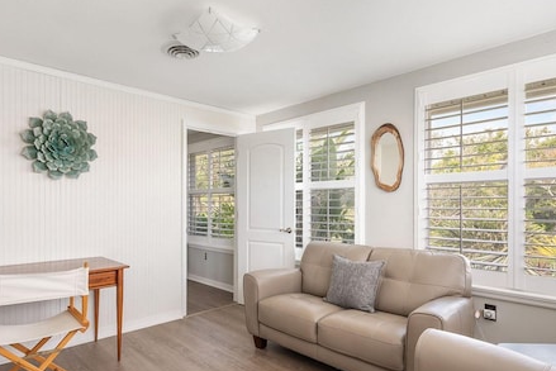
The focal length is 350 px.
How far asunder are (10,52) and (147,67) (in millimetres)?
1009

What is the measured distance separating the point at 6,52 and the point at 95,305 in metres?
2.18

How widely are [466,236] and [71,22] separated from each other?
3.20m

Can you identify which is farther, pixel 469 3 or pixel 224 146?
pixel 224 146

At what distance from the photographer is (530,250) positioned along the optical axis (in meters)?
2.64

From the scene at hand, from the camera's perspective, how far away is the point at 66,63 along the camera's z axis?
2792mm

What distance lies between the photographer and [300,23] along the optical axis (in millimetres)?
2346

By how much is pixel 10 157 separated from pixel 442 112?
351cm

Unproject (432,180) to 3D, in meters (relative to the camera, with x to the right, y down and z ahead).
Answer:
(1.26, -0.03, 3.12)

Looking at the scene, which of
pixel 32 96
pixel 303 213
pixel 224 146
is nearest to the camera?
pixel 32 96

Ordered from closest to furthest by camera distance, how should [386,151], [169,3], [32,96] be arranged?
[169,3] < [32,96] < [386,151]

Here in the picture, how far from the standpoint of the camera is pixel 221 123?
4258mm

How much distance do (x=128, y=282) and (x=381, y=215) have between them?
2.49 m

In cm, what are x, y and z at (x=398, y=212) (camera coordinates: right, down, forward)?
(105, 24, 328)

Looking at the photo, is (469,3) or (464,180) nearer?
(469,3)

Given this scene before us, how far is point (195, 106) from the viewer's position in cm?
398

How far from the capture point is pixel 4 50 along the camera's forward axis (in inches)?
98.0

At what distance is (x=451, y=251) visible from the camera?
2983 mm

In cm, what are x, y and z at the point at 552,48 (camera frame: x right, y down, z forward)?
(182, -91, 265)

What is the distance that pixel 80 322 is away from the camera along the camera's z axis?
6.96 feet

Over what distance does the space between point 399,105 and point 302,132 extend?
1.12 m

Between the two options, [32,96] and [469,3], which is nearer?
[469,3]

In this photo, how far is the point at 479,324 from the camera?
2783mm
